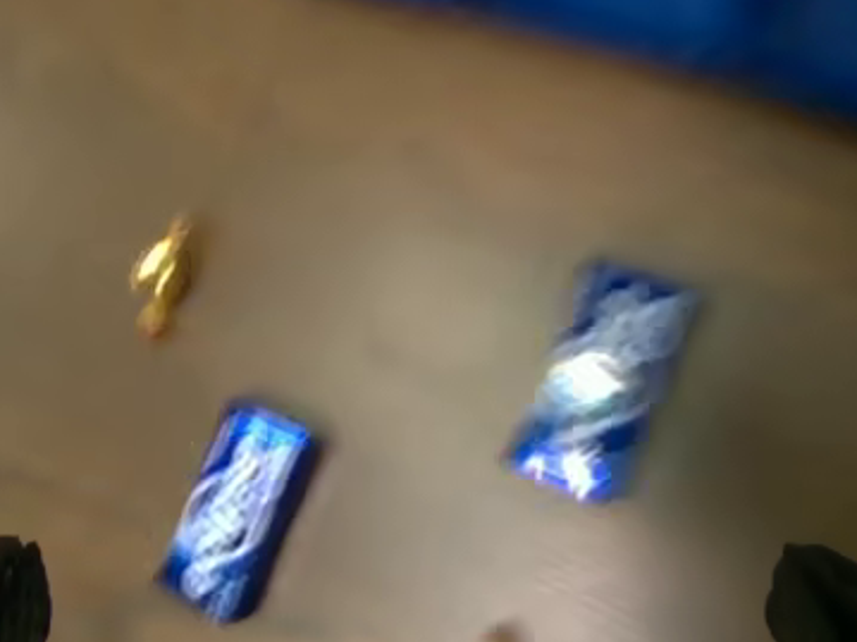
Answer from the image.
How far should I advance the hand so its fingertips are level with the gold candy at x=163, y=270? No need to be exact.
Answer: roughly 9 inches
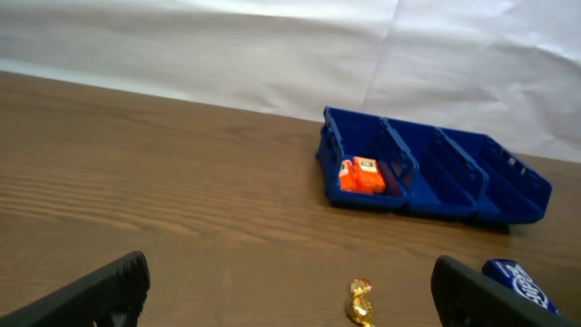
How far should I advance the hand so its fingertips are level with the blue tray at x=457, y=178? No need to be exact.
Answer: roughly 12 inches
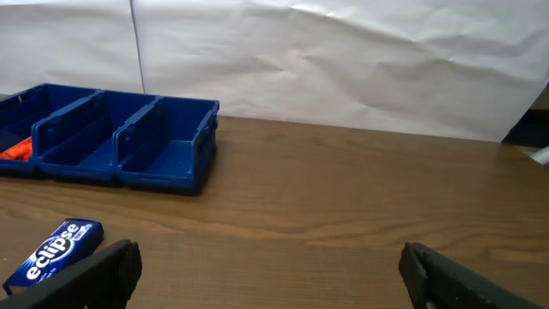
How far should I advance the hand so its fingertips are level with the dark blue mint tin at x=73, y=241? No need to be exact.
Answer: roughly 5 inches
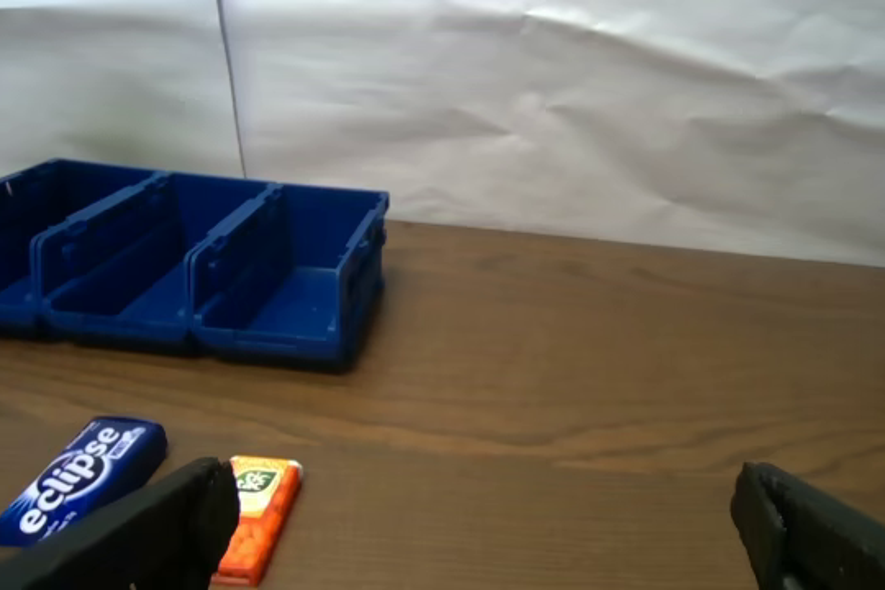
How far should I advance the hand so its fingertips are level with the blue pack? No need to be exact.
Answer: roughly 5 inches
